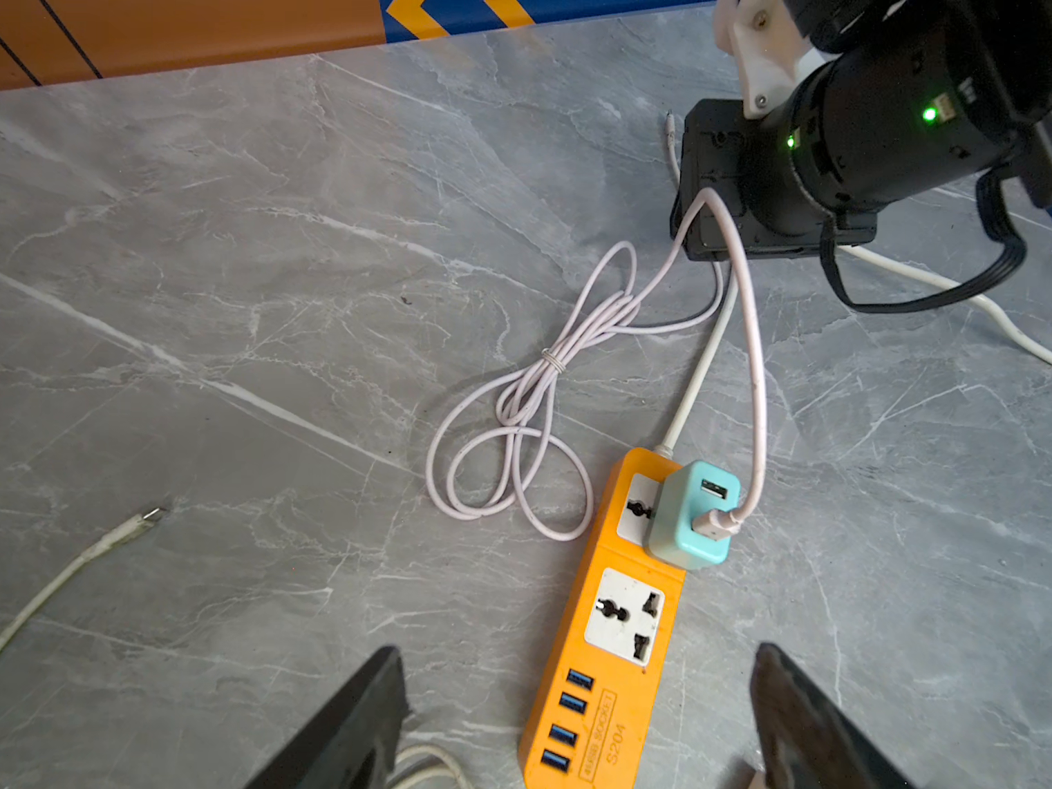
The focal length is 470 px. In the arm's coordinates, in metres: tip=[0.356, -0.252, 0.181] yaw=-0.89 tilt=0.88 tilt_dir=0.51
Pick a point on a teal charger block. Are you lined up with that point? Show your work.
Teal charger block: pixel (699, 490)
Where the gripper would land if lowered straight down: (519, 636)
Gap right in the image ≈ 0.072 m
Gap up in the image ≈ 0.057 m
Image right, in the arm's axes = (cos(yaw), sin(yaw)) = (cos(-0.89), sin(-0.89)) = (0.629, -0.777)
Image up, in the arm's axes = (-sin(yaw), cos(yaw)) = (0.777, 0.629)
Move = gap right · image right + gap up · image up = 0.072 · (0.629, -0.777) + 0.057 · (0.777, 0.629) = (0.090, -0.020) m
Goal = tip + move = (0.356, -0.252) + (0.090, -0.020) = (0.446, -0.272) m
Distance to move = √(0.090² + (-0.020)²) = 0.092 m
Lined up (within 0.02 m)? 0.092 ≥ 0.02, so no
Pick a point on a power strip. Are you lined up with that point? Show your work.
Power strip: pixel (583, 738)
Where the gripper would land if lowered straight down: (519, 636)
Gap right in the image ≈ 0.028 m
Gap up in the image ≈ -0.038 m
Image right, in the arm's axes = (cos(yaw), sin(yaw)) = (cos(-0.89), sin(-0.89)) = (0.629, -0.777)
Image up, in the arm's axes = (-sin(yaw), cos(yaw)) = (0.777, 0.629)
Move = gap right · image right + gap up · image up = 0.028 · (0.629, -0.777) + (-0.038) · (0.777, 0.629) = (-0.012, -0.046) m
Goal = tip + move = (0.356, -0.252) + (-0.012, -0.046) = (0.344, -0.298) m
Distance to move = √((-0.012)² + (-0.046)²) = 0.048 m
Lined up (within 0.02 m)? 0.048 ≥ 0.02, so no
